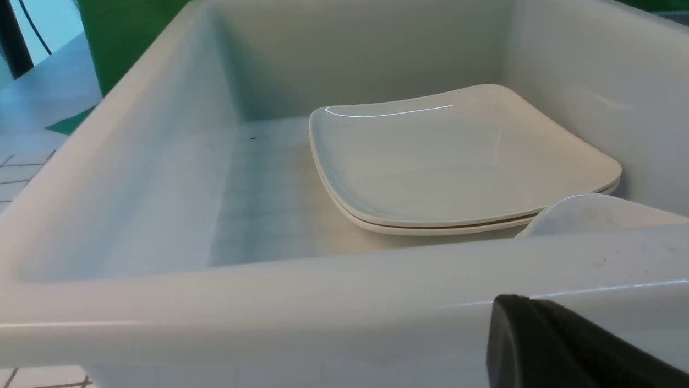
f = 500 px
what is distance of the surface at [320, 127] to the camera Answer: About 0.501 m.
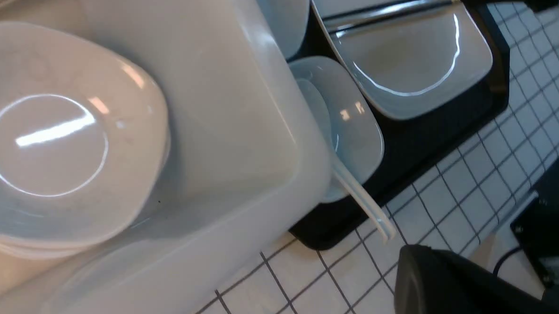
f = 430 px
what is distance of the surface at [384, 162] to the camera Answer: About 0.442 m.
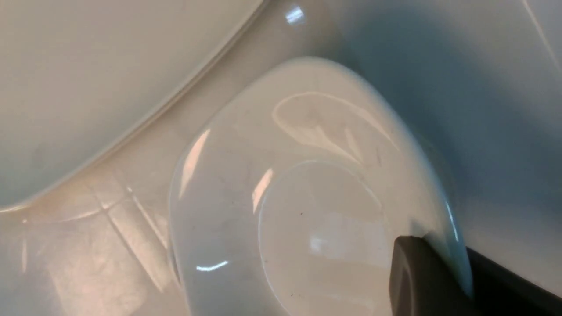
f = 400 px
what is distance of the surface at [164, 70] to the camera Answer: About 0.211 m.
